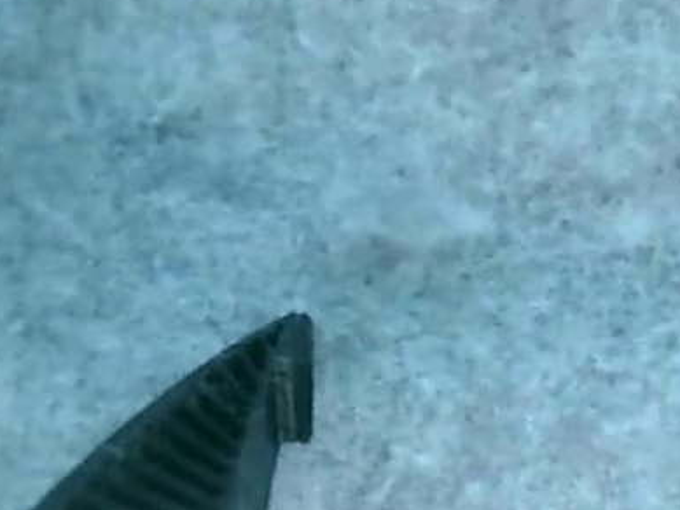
The range from the camera to the spot at pixel (457, 63) is 0.110m.
The spot at pixel (226, 386) sits 0.105m from the camera.
The real-world distance between the spot at pixel (173, 339) and the spot at pixel (582, 481) is approximately 0.067m.
The spot at pixel (161, 320) lies at roughly 0.120m from the camera.
